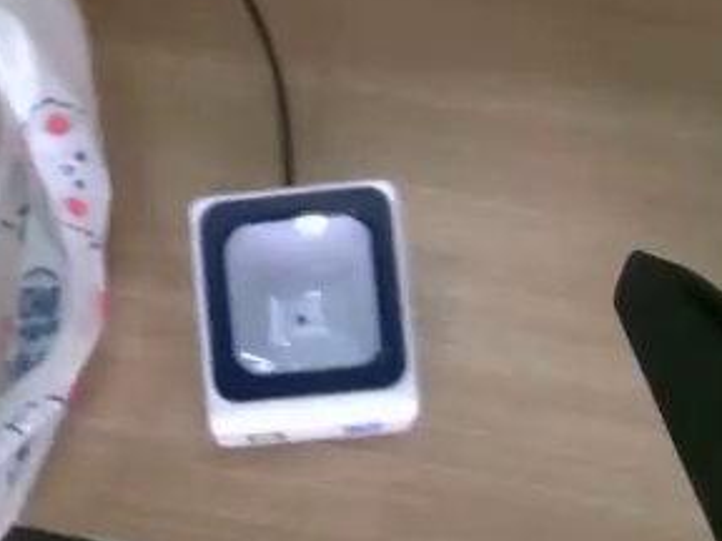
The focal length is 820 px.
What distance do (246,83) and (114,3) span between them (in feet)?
0.306

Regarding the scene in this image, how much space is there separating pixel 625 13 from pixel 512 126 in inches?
3.54

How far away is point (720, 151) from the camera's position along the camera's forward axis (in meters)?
0.459

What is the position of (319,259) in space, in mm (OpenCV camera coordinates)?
(-19, -5, 362)

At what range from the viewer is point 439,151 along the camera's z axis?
449mm

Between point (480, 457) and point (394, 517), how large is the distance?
0.051 meters

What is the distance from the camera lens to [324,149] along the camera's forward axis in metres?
0.445

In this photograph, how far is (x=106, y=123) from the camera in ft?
1.442

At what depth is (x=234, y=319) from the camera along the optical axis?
13.97 inches

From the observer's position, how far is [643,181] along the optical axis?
452 millimetres

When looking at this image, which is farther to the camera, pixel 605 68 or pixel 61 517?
pixel 605 68

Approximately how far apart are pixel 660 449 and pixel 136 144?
0.308 meters

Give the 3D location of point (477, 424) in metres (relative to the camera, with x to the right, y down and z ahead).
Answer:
(0.056, 0.076, 0.412)

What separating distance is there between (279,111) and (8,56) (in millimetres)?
148

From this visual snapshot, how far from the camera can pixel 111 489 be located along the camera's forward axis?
0.388 metres

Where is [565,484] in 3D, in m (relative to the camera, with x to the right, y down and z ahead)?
(0.096, 0.104, 0.408)

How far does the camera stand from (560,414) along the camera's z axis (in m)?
0.416

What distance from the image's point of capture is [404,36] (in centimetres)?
46.6

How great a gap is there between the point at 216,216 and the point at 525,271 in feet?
0.543
